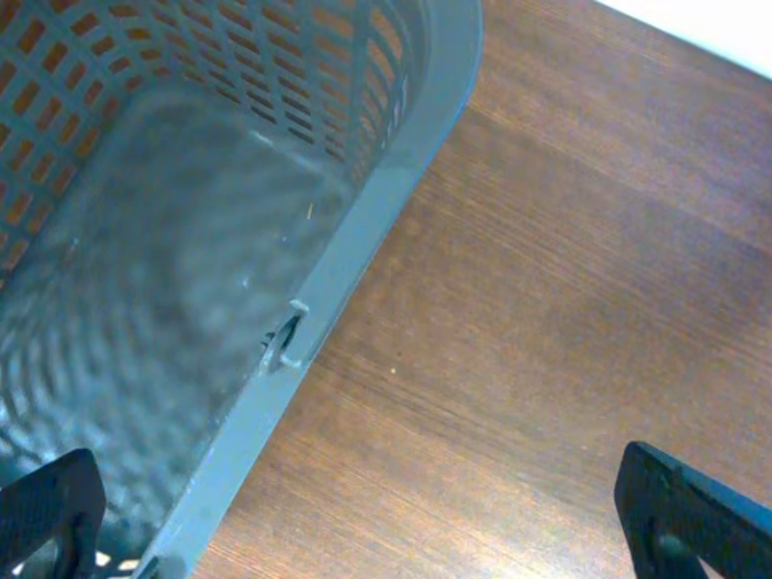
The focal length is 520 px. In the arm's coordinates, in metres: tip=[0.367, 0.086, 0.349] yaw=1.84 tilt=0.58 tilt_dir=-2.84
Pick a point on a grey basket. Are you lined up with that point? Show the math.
Grey basket: pixel (139, 163)
Spot straight below the gripper: (369, 382)
Error right in the image ≈ -0.203 m
Error up in the image ≈ 0.187 m
Image right, in the arm's axes = (cos(yaw), sin(yaw)) = (cos(1.84), sin(1.84)) = (-0.266, 0.964)
Image up, in the arm's axes = (-sin(yaw), cos(yaw)) = (-0.964, -0.266)
Move = error right × image right + error up × image up = -0.203 × (-0.266, 0.964) + 0.187 × (-0.964, -0.266) = (-0.126, -0.245) m
New position = tip + move = (0.367, 0.086) + (-0.126, -0.245) = (0.241, -0.159) m
Length of the move = √((-0.126)² + (-0.245)²) = 0.276 m
Lined up (within 0.02 m)? 0.276 ≥ 0.02, so no
